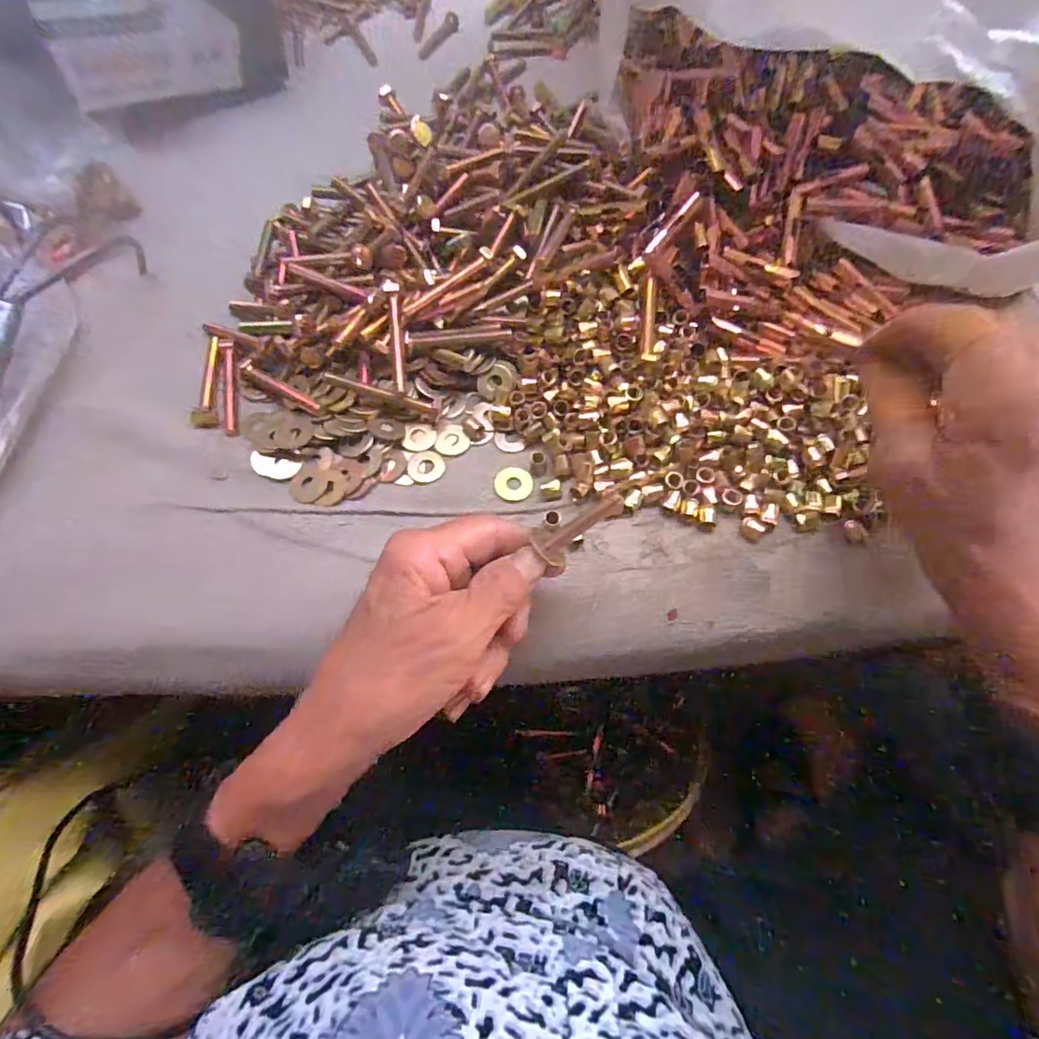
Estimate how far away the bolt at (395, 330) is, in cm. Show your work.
Edge pixels: (390, 280), (401, 394)
True span ≈ 6.5 cm
Span in the image = √((401 - 390)² + (394 - 280)²) = 115 px
Focal length ≈ 530 px
Depth = focal length × true span / span in the image = 530 × 6.5 / 115 = 30.0 cm
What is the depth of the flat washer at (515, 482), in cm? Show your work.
Edge pixels: (492, 485), (533, 484)
True span ≈ 2.3 cm
Span in the image = √((533 - 492)² + (485 - 484)²) = 41 px
Depth = focal length × true span / span in the image = 530 × 2.3 / 41 = 29.7 cm
